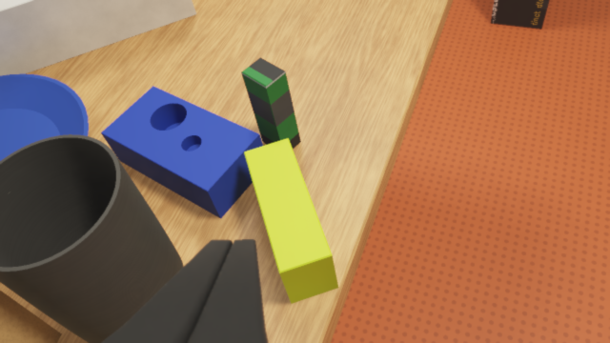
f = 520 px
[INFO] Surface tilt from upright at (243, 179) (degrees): 0
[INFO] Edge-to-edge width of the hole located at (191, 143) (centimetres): 1.8
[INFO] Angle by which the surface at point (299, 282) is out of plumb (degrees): 0
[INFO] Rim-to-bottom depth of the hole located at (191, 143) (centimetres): 1.2
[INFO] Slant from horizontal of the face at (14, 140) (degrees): 0
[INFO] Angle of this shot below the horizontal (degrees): 52
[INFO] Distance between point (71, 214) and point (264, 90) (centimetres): 17.1
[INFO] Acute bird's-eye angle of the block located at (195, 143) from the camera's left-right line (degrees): 35
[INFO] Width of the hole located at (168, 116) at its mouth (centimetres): 3.3
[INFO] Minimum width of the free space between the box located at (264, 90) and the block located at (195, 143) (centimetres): 1.4
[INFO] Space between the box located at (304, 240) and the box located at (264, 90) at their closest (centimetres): 2.5
